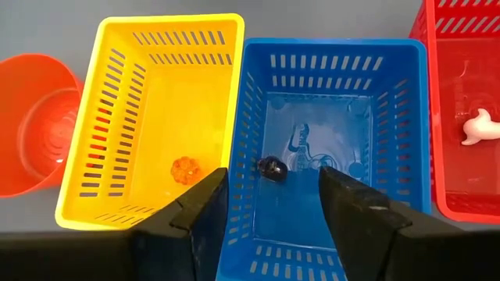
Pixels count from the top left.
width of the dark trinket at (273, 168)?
16 mm
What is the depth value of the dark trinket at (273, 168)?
190 mm
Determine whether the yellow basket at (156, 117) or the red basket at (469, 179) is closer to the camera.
The red basket
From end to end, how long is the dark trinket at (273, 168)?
24 mm
